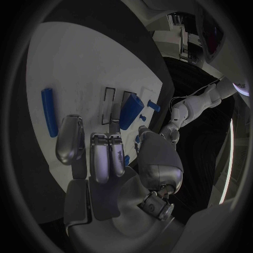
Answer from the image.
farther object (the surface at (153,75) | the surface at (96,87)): the surface at (153,75)
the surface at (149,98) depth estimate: 23 cm
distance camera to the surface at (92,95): 10 cm
